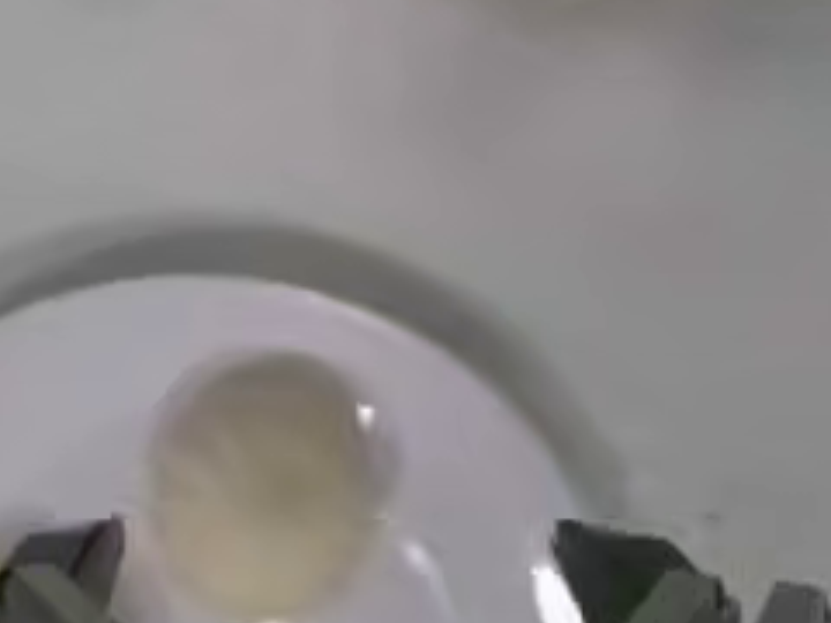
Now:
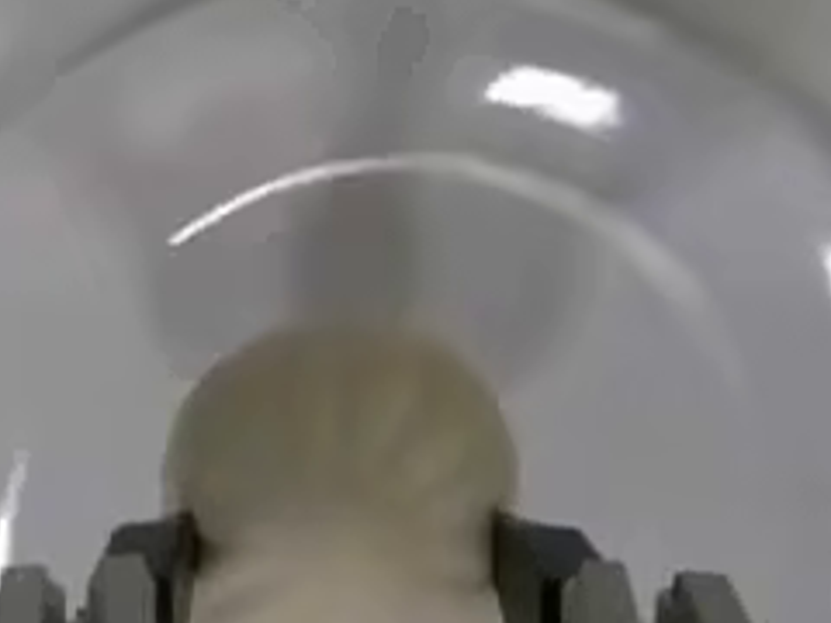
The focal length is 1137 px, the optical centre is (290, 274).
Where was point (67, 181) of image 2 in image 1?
[21, 377]
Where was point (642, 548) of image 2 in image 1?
out of view
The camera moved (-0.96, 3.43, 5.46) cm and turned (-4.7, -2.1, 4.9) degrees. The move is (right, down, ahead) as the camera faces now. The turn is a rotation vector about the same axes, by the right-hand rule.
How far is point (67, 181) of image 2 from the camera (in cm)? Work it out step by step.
Match in image 1: (21, 377)
Lens distortion: small
With the camera's turn undone = (21, 377) rotated by (4.7, 2.1, -4.9) degrees = (71, 304)
Parallax in y = 304 − 181 = 123 px
Pixels from centre = 304 − 274 = 30 px
Depth = (focal length × move down − pixels from centre × move ahead) ÷ parallax = (1137 × 3.43 − 30 × 5.46) ÷ 123 = (3899.91 − 163.8) ÷ 123 = 3736.11 ÷ 123 = 30.4 cm
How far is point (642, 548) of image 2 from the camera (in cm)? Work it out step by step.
Match in image 1: out of view, so can't triangulate
Depth ≈ 33.6 cm
